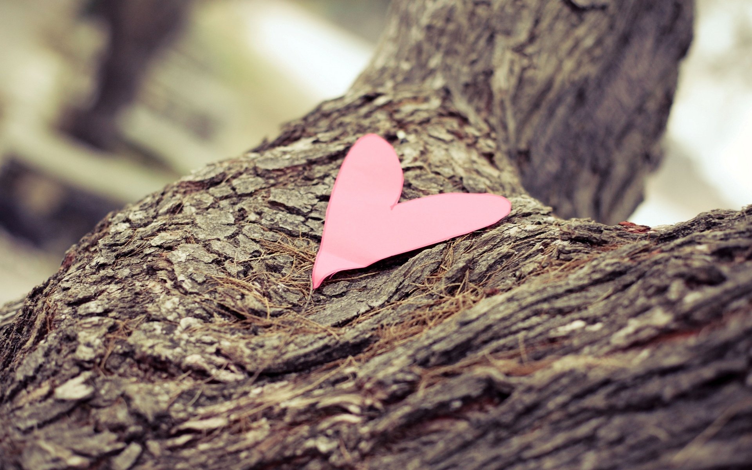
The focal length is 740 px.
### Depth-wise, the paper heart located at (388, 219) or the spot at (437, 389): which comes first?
spot at (437, 389)

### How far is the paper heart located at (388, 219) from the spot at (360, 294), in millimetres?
37

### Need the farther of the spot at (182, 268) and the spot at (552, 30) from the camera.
spot at (552, 30)

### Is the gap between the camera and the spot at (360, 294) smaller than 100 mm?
no

